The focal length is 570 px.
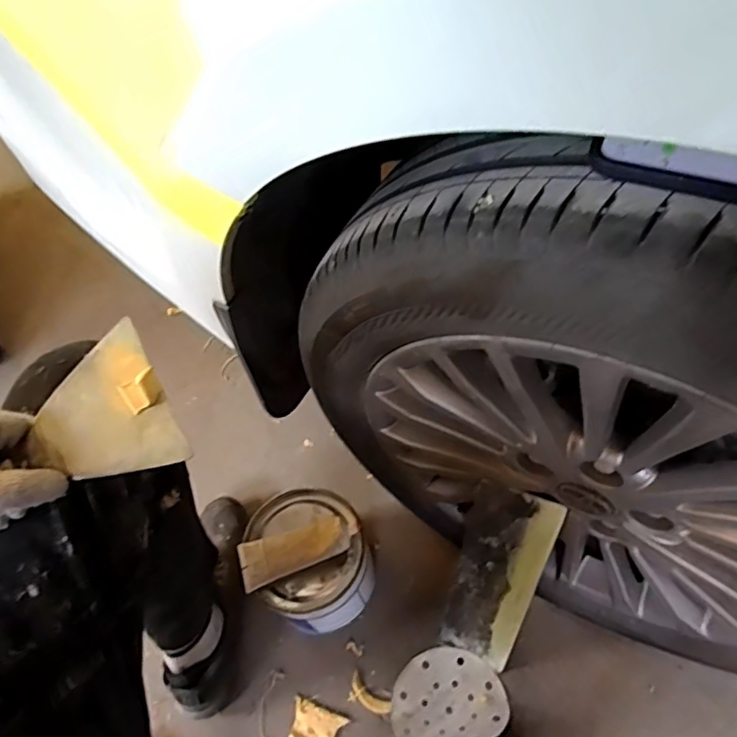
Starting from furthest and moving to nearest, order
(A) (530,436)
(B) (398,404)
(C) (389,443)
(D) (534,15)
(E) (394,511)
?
(E) (394,511) > (C) (389,443) > (B) (398,404) > (A) (530,436) > (D) (534,15)

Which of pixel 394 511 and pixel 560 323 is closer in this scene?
pixel 560 323

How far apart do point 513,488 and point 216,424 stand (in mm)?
590

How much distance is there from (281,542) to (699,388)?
52.3 cm

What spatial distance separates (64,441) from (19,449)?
34mm

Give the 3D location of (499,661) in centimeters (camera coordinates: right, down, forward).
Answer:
(16.8, 37.7, 73.9)

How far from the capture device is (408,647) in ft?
2.53

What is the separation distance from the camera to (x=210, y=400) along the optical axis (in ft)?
3.38

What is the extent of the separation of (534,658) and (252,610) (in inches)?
15.25

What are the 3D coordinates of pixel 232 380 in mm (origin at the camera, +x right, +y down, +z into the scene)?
(-249, 22, 1051)

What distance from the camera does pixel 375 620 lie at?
80.1 cm

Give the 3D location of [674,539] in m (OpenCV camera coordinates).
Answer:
(0.275, 0.153, 0.513)

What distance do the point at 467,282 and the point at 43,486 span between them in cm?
31.8

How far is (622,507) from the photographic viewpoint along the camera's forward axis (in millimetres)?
510

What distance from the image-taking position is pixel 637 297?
0.30 metres

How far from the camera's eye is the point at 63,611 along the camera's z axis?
432 millimetres

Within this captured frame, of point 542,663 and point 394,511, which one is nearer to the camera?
point 542,663

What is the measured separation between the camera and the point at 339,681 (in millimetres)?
766

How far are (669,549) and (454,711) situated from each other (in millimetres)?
375

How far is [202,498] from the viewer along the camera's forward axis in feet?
3.06

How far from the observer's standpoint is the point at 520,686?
2.428ft

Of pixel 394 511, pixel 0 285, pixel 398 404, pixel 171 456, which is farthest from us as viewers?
pixel 0 285

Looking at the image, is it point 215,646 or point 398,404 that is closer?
point 398,404
